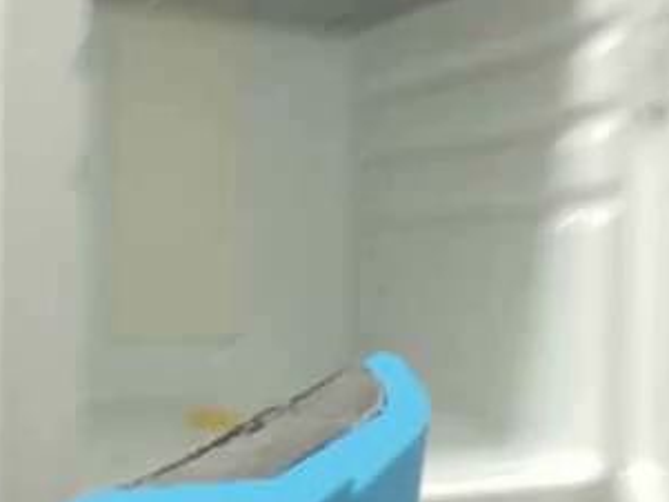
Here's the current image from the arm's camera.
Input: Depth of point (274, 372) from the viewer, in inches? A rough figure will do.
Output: approximately 25 inches
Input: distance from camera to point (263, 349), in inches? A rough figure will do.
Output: approximately 25 inches
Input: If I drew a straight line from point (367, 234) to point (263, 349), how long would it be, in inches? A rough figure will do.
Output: approximately 4 inches
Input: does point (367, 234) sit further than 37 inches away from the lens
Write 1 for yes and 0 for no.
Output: 0
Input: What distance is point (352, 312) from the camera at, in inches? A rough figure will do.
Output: approximately 25 inches
